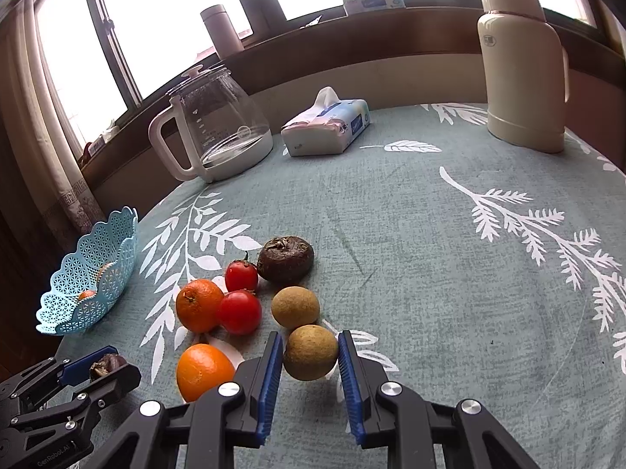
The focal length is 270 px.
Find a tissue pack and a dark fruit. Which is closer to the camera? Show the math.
Tissue pack: pixel (330, 125), depth ≈ 31.1 cm
Dark fruit: pixel (287, 258), depth ≈ 18.6 cm
Compare the depths: 18.6 < 31.1
Closer: dark fruit
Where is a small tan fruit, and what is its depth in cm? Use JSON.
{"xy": [311, 353], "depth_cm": 11.3}
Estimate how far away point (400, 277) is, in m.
0.166
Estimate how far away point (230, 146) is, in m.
0.402
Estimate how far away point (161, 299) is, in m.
0.234
